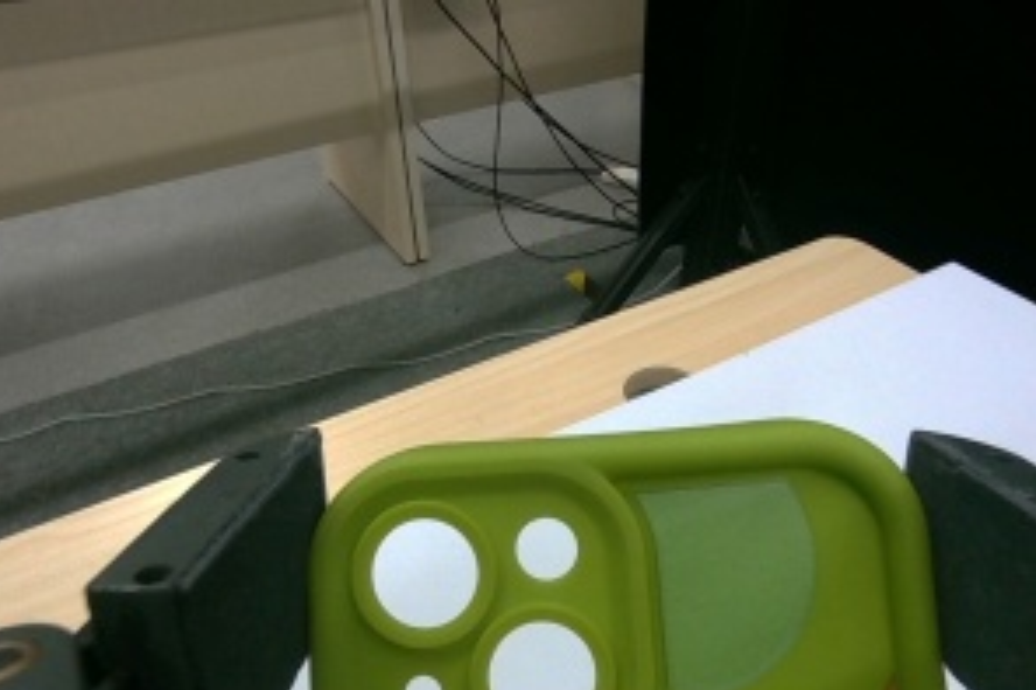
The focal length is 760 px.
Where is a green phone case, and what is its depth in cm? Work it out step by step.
Position in the image: (628, 653)
Opposite edges: (313, 630), (936, 630)
Size in pixels = 936 - 313 = 623 px
True size ~ 7.0 cm
Depth = focal length * true size / size in pixels = 760 * 7.0 / 623 = 8.5 cm
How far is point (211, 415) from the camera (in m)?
1.42
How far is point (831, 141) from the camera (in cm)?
124.0
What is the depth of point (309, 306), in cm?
167.2
